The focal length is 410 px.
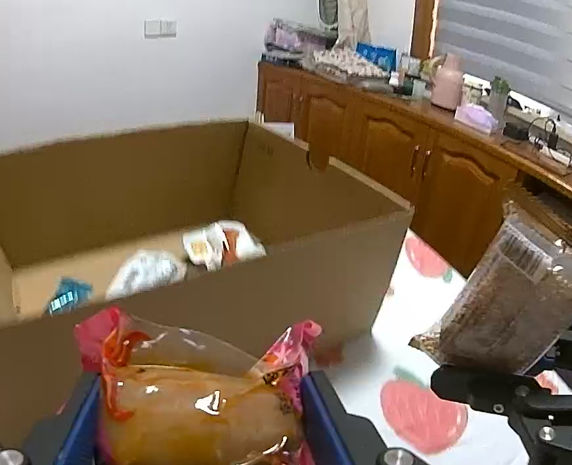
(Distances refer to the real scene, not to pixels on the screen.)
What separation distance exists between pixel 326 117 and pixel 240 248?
1.617m

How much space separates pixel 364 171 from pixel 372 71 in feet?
1.618

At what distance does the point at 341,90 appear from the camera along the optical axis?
1.763 m

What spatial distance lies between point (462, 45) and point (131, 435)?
6.743 ft

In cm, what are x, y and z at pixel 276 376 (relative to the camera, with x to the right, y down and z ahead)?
(-0.2, 4.2, 11.3)

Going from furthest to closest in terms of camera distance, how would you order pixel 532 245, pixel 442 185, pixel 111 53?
pixel 111 53
pixel 442 185
pixel 532 245

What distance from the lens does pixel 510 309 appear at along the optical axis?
159 millimetres

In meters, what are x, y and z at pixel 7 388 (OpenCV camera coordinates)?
(-0.133, 0.074, 0.150)

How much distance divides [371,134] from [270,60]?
0.844 metres

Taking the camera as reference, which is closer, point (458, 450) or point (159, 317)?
point (159, 317)

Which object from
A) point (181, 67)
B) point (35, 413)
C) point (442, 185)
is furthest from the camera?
point (181, 67)

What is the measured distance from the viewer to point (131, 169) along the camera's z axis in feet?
1.246

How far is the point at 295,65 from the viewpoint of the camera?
2.042 metres

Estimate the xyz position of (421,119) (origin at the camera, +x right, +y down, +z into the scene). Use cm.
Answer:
(53.5, -43.8, 145.6)

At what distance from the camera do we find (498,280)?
0.158 m

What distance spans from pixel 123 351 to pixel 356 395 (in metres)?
0.229

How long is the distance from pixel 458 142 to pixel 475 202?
21.7 centimetres

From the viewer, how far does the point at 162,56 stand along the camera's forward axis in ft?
6.156

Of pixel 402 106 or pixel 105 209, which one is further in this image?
pixel 402 106

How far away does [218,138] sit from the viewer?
0.426 m

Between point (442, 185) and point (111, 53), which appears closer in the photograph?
point (442, 185)

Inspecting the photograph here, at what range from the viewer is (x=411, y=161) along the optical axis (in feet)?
5.071

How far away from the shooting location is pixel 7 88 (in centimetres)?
145.6
